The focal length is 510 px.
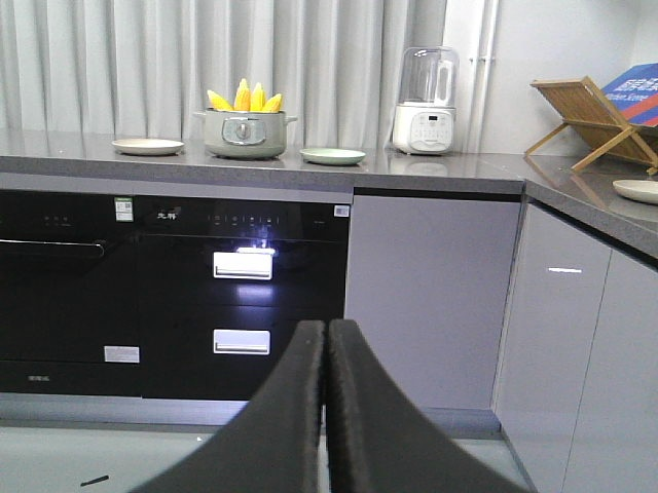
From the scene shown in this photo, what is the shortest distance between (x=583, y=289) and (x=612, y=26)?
1.279m

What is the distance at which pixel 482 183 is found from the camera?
137.8 cm

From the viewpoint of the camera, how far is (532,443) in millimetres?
1297

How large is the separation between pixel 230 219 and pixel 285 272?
8.51 inches

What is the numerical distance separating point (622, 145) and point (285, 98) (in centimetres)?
115.3

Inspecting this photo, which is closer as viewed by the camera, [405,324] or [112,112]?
[405,324]

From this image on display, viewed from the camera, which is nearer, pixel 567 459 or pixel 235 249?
pixel 567 459

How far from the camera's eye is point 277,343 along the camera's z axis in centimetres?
151.2

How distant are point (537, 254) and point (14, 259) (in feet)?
4.585

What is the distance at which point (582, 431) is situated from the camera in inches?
41.59

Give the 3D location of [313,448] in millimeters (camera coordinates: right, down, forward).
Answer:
(-2, 29, 68)

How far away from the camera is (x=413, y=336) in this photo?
4.943ft

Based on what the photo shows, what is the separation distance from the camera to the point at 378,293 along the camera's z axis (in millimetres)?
1467

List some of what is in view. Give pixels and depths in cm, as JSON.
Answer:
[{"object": "white blender", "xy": [426, 102], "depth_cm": 180.2}, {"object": "wooden rack", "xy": [592, 123], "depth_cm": 165.9}, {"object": "pot", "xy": [244, 136], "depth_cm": 142.6}]

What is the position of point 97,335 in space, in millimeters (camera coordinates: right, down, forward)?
(-675, 306, 1483)

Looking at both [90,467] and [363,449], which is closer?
[363,449]

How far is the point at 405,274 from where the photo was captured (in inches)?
57.17

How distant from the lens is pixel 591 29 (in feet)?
6.143
